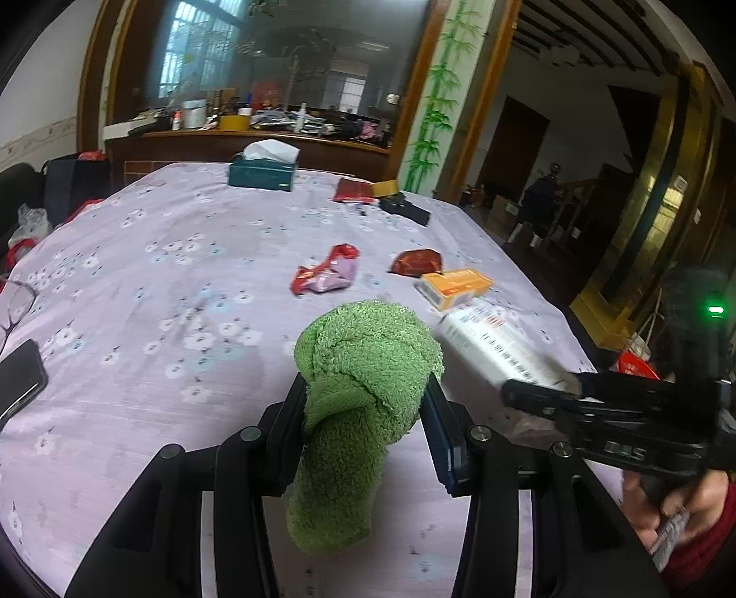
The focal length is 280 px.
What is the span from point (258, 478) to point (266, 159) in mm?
615

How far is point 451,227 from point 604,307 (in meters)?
1.74

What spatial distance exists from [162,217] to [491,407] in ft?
1.73

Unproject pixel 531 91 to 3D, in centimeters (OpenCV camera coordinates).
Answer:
(277.4, -358.6, 308.2)

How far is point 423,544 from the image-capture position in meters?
0.13

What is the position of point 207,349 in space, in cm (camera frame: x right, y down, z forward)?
(-13.5, 3.7, 21.1)

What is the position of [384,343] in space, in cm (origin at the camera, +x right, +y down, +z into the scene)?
(0.6, 1.3, 9.6)

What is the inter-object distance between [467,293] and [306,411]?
11.76 inches

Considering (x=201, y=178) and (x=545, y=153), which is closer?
(x=201, y=178)

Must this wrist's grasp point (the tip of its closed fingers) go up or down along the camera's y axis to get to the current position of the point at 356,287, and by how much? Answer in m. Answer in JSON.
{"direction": "up", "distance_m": 0.057}

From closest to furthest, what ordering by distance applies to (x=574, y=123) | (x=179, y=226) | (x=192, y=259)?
(x=192, y=259), (x=179, y=226), (x=574, y=123)

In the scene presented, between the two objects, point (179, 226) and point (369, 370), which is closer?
point (369, 370)

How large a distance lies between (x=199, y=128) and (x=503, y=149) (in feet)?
15.38

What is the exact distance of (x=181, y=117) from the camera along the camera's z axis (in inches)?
27.02

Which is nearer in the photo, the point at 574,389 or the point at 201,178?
the point at 574,389

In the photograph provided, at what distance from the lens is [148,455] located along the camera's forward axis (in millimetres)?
126

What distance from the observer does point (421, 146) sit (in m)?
0.98

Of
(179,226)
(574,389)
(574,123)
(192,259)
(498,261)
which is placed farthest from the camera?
(574,123)

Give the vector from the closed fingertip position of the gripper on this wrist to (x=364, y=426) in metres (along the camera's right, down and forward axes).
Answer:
(0.000, 0.003, -0.048)

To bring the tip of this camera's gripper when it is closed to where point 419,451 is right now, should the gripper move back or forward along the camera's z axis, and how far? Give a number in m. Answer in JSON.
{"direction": "forward", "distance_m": 0.055}

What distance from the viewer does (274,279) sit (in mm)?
306

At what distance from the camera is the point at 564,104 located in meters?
3.05

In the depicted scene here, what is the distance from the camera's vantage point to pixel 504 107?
3.38m

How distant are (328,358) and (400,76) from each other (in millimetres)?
1087

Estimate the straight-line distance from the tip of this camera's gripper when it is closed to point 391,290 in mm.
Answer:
220

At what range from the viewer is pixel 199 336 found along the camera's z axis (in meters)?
0.22

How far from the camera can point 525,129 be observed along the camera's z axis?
3.55 meters
